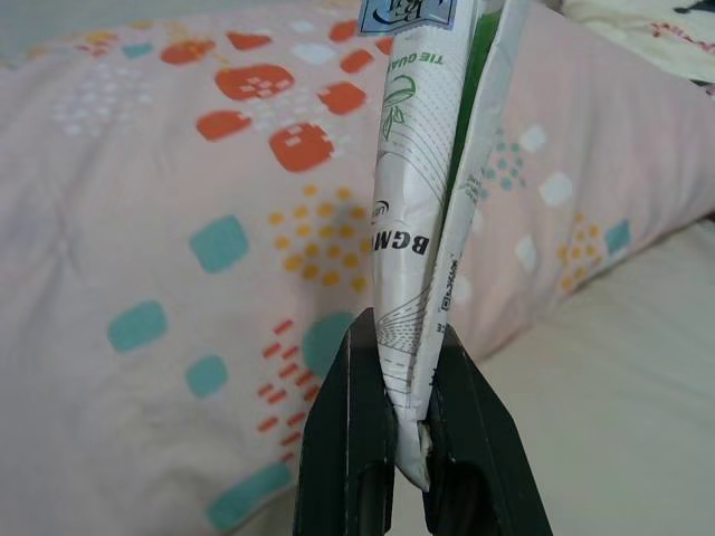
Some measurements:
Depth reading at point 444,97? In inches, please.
3.1
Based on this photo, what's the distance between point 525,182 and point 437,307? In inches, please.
9.6
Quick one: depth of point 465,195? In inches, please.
3.1
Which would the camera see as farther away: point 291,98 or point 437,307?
point 291,98
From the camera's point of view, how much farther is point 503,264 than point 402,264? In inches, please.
7.6
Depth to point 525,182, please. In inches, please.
11.4
